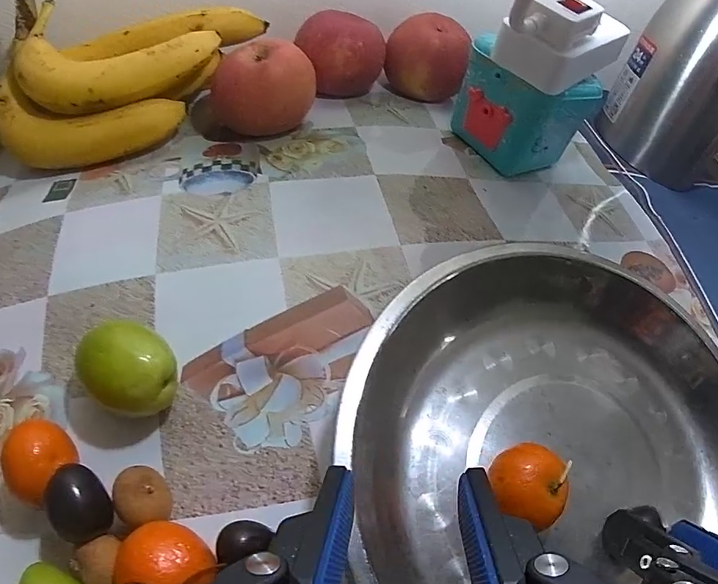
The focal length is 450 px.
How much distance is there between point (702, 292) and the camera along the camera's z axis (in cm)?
28.5

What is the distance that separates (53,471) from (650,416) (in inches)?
11.76

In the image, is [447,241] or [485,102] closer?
[447,241]

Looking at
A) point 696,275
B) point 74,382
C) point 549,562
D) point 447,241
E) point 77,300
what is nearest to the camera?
point 549,562

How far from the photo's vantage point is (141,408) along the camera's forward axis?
16.5 cm

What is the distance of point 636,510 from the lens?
0.162 m

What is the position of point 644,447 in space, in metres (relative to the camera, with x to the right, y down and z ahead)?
(0.156, 0.081, 0.200)

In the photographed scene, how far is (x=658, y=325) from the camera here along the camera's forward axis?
223mm

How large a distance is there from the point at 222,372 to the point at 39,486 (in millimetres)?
99

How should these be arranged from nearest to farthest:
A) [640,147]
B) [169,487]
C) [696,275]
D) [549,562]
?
[549,562], [169,487], [696,275], [640,147]

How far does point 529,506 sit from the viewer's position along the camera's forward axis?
152 mm

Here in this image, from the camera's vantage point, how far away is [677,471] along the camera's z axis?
0.192 m

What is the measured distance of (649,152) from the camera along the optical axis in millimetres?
360

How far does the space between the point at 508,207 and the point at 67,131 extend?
31.3cm

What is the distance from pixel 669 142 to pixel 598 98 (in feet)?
0.472

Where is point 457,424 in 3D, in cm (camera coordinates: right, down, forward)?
(4.5, 6.1, 19.8)

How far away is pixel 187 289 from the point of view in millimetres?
223

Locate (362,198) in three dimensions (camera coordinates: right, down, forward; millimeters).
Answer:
(1, -58, 277)

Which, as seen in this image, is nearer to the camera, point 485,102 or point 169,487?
point 169,487

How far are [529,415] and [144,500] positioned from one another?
17.9cm

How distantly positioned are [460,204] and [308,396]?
163mm

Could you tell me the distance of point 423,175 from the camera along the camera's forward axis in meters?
0.300

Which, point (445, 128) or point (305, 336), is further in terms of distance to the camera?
point (445, 128)
